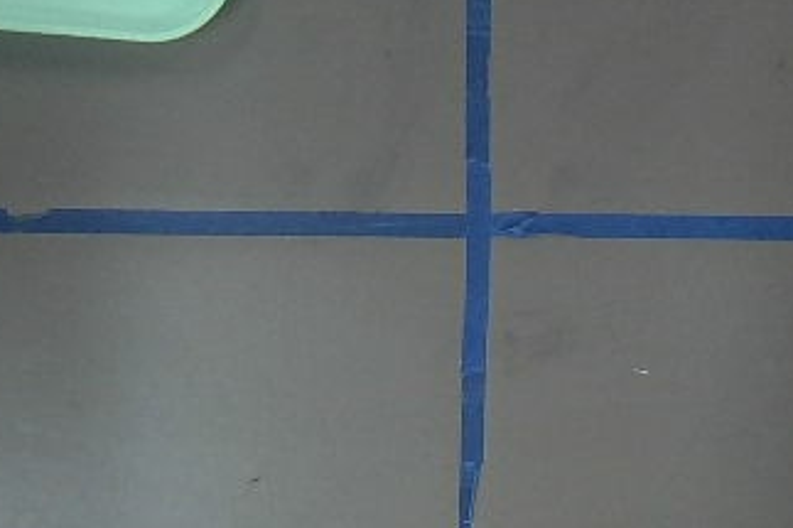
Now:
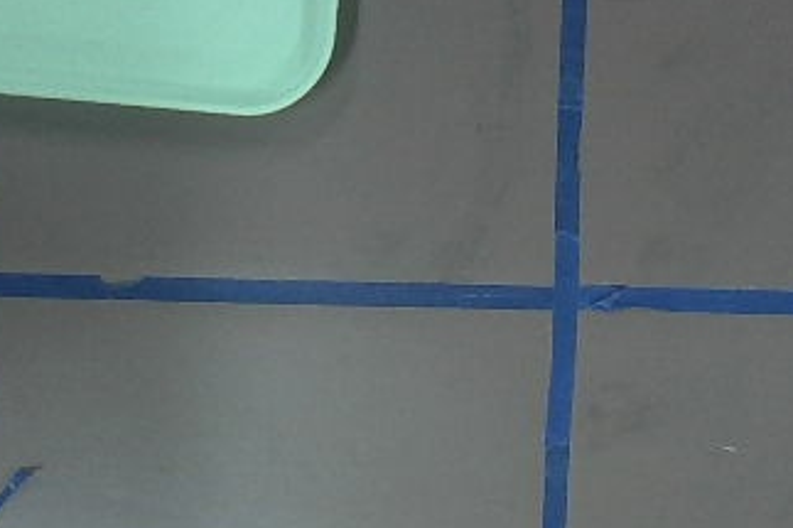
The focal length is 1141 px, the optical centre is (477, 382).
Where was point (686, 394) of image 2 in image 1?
[598, 318]
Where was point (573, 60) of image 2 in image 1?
out of view
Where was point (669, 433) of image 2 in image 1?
[582, 357]
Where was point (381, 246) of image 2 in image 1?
[292, 175]
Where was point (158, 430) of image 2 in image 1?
[71, 365]
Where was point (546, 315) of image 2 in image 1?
[459, 243]
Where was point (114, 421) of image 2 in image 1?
[25, 356]
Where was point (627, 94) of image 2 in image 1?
[534, 19]
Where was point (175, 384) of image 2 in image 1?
[87, 317]
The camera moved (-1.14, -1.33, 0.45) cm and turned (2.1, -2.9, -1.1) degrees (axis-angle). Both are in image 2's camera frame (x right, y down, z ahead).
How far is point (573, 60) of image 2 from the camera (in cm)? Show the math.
Same point in image 1: out of view, so can't triangulate
Depth ≈ 45.0 cm
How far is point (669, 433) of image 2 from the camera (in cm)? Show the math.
Same point in image 1: (582, 357)
Lens distortion: small
With the camera's turn undone = (582, 357) rotated by (-2.1, 2.9, 1.1) degrees = (641, 401)
Shift in y = 401 − 433 = -32 px
Pixels from centre = 401 − 382 = 19 px
Depth = (focal length × move down − pixels from centre × move ahead) ÷ shift = (1141 × (-1.33) − 19 × 0.45) ÷ (-32) = (-1517.53 − 8.55) ÷ (-32) = -1526.08 ÷ (-32) = 47.7 cm
